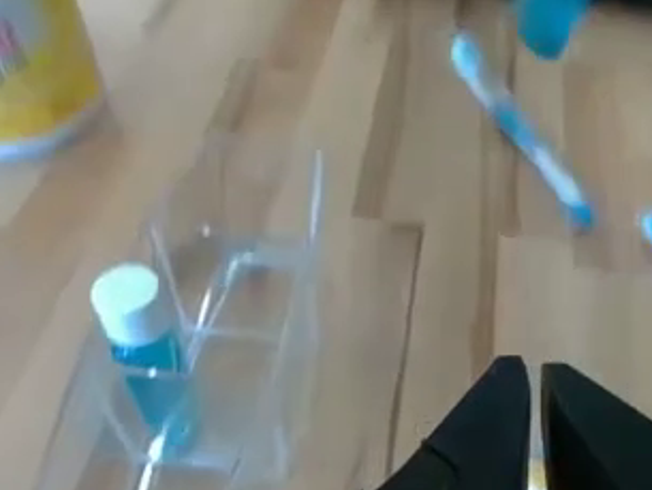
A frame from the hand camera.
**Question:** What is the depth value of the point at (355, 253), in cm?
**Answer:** 40.8

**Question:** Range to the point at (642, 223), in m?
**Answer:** 0.417

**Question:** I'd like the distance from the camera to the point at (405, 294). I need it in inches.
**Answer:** 15.3

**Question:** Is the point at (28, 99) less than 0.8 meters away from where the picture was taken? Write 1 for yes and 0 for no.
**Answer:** 1

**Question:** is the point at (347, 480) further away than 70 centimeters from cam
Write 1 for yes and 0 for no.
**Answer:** 0

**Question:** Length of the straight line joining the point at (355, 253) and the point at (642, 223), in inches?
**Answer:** 7.3

